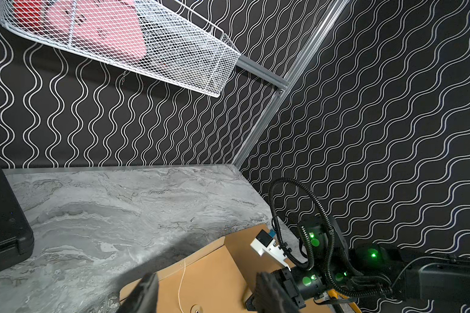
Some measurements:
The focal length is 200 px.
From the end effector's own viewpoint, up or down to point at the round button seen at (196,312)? down
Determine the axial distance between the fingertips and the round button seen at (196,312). 7.0 inches
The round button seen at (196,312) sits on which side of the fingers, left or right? left
